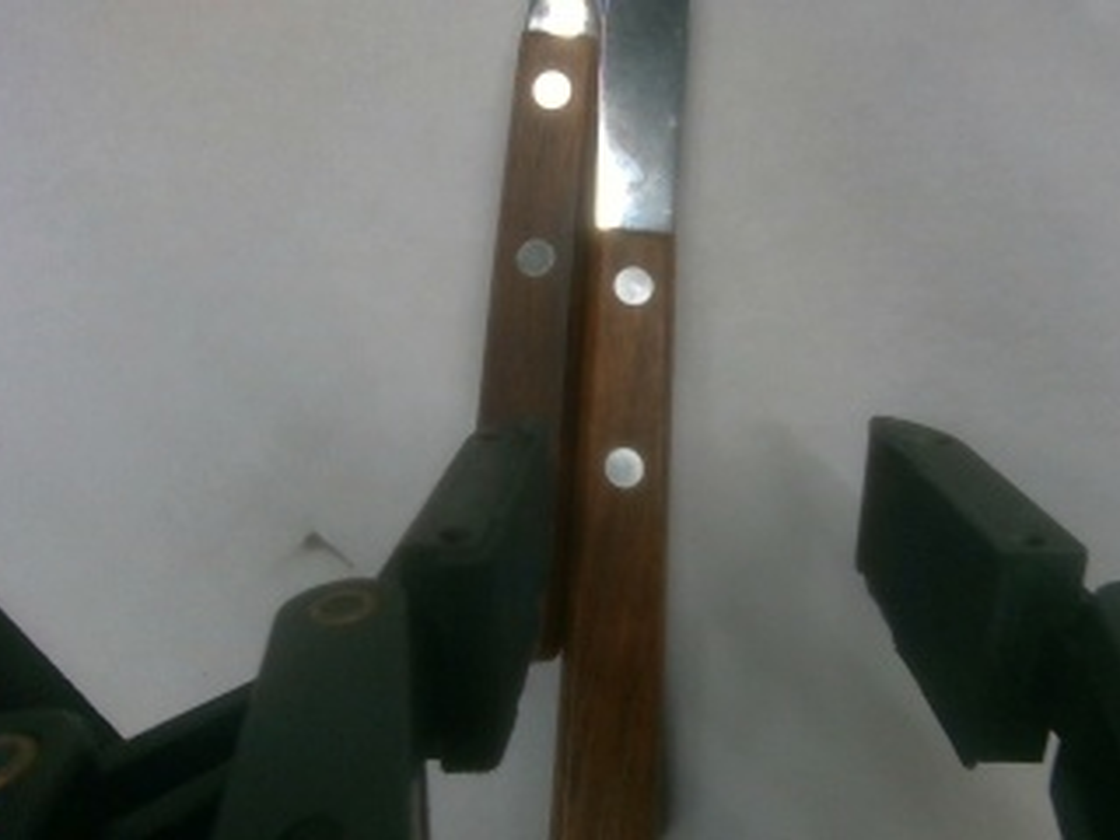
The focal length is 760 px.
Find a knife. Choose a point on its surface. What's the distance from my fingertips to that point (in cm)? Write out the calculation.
Where the fingertips would meet: pixel (696, 465), depth ≈ 11.2 cm
Knife: pixel (607, 754), depth ≈ 10.2 cm
Ahead = object depth − fingertip depth = 10.2 − 11.2 = -1.0 cm
Right of the fingertips ≈ -1.3 cm
Down from the fingertips ≈ 3.8 cm
Straight-line distance = √(ahead² + right² + down²) = √((-1.0)² + (-1.3)² + 3.8²) = 4.1 cm
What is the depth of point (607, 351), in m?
0.12
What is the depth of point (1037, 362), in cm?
12.5
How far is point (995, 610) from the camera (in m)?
0.07
